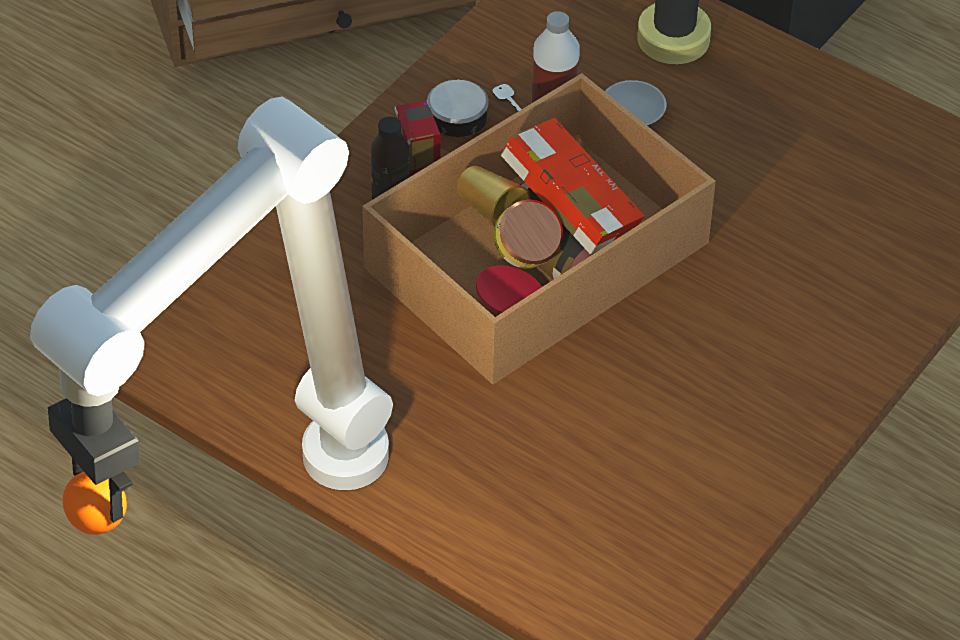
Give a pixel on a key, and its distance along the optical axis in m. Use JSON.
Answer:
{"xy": [505, 94], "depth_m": 3.955}

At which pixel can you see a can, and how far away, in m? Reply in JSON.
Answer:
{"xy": [459, 107], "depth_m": 3.893}

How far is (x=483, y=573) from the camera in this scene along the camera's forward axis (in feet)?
11.24

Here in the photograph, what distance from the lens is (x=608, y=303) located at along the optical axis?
12.126ft

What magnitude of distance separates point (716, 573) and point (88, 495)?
786mm

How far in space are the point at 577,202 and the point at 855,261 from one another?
0.40 m

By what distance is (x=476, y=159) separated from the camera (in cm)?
375.7

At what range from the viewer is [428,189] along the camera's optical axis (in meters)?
3.72

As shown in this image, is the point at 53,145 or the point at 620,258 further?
the point at 53,145

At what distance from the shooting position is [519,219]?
3626mm

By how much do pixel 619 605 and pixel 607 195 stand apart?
569 mm

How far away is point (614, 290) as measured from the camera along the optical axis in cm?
368.6

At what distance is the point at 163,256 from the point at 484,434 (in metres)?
0.71

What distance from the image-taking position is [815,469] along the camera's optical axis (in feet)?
11.61

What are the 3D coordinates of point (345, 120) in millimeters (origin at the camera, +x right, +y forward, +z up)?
(-236, 4977, 350)

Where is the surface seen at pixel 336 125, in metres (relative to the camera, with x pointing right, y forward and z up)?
(-0.251, 4.968, 0.340)

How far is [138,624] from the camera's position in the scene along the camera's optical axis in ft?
14.03

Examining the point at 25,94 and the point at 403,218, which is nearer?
the point at 403,218

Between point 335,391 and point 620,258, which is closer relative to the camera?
point 335,391
